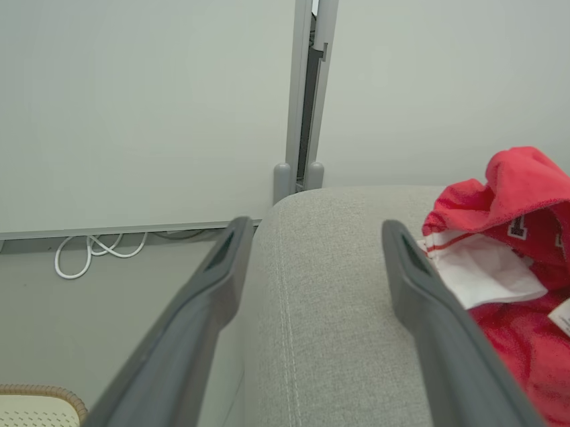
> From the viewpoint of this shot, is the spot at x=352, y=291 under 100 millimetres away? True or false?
false
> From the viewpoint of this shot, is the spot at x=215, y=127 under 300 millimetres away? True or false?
false
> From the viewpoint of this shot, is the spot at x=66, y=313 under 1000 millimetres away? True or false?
true
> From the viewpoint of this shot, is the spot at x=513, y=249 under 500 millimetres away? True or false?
true
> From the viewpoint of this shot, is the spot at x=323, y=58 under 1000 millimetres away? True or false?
true
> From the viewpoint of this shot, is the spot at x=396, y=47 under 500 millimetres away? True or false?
false
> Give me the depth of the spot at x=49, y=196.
736 millimetres
